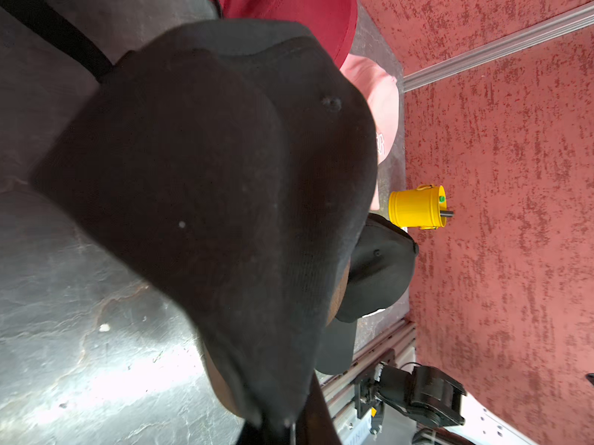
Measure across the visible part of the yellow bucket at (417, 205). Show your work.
True size ~ 9.1 cm
Edges: (417, 187), (417, 226)
Size in the image = 226 - 187 = 39 px
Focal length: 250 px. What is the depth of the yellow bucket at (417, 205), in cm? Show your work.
Distance = focal length * true size / size in the image = 250 * 9.1 / 39 = 58.3 cm
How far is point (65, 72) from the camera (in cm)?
17.7
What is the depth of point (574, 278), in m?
0.580
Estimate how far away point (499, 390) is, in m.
0.653
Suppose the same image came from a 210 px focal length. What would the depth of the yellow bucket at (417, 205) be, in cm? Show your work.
Distance = focal length * true size / size in the image = 210 * 9.1 / 39 = 49.0 cm
